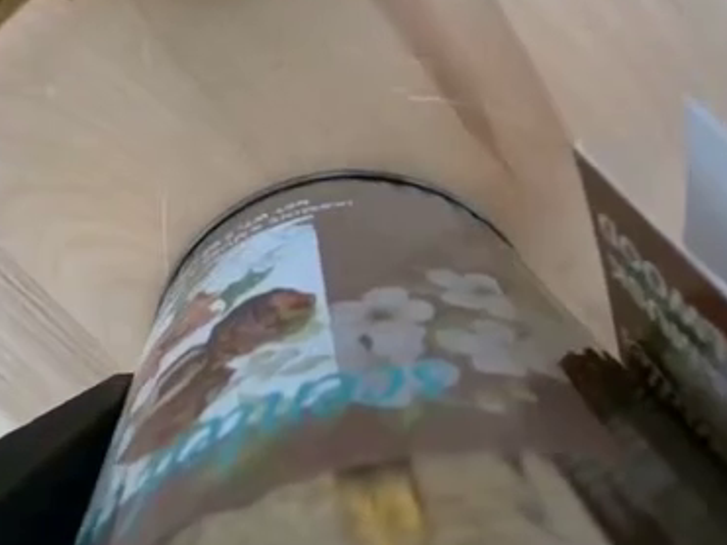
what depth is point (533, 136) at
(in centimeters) Approximately 11.1 cm.
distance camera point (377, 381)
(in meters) 0.061 m from the camera.
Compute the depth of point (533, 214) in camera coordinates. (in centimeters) Somewhere near 11.7 cm.
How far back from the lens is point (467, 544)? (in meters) About 0.046 m.
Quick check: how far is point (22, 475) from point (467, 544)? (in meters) I get 0.049 m.
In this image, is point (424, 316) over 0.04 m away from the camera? Yes.
